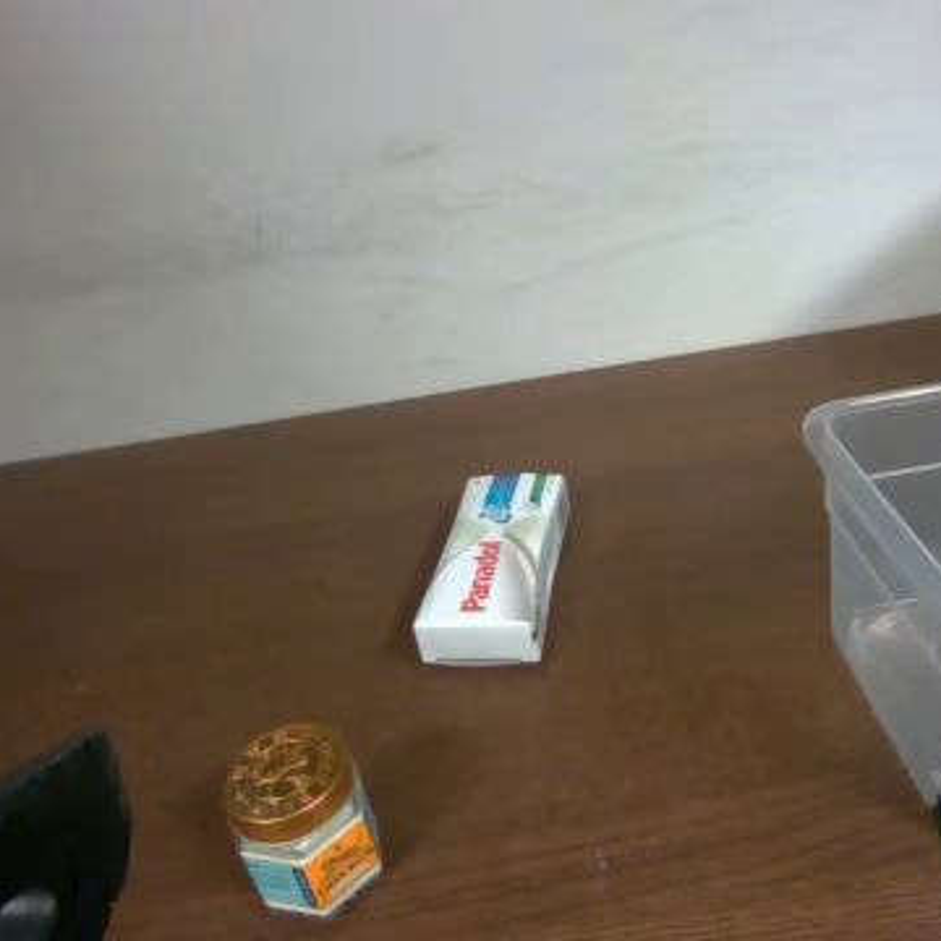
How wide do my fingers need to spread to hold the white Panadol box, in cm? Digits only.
5.0

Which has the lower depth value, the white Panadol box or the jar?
jar

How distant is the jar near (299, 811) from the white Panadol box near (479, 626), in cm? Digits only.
11.7

